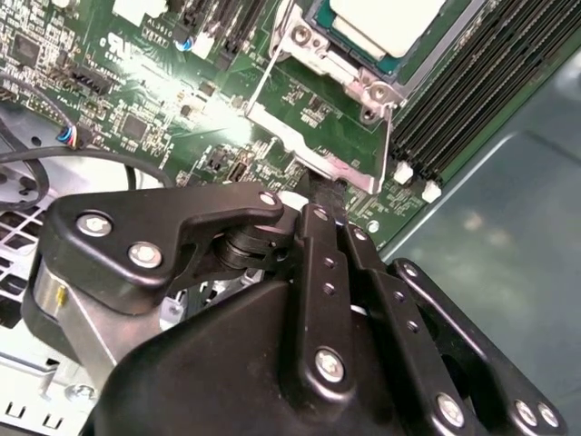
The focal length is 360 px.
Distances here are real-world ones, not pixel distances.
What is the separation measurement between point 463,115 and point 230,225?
146 mm

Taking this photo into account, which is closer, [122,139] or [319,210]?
[319,210]

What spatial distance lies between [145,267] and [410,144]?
0.161 meters

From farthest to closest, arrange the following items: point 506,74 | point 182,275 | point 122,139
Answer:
point 122,139 → point 506,74 → point 182,275

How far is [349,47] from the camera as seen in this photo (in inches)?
6.50

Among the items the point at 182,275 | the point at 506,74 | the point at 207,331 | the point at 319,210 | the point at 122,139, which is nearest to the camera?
the point at 207,331

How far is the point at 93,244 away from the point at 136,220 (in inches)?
0.51

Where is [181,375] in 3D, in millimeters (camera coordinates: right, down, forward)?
(-17, 25, 56)

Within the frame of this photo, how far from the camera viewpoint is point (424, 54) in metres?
0.170

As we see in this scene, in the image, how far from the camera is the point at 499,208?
16.9 cm

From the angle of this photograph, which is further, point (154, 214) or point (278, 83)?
point (278, 83)

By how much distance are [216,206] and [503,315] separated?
4.74 inches

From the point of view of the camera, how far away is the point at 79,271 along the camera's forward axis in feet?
0.219

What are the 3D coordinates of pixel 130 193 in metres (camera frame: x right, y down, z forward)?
(-0.038, -0.005, 0.085)

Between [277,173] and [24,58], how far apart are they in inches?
5.40

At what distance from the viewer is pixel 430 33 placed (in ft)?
0.539

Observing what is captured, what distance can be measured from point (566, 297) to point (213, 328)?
0.125 metres

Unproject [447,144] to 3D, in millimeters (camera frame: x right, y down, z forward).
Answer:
(85, -38, 193)

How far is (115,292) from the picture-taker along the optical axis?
0.067m

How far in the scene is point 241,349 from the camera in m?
0.066

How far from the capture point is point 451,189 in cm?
20.3

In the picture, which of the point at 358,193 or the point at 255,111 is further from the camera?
the point at 358,193

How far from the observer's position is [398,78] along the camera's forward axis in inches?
6.87
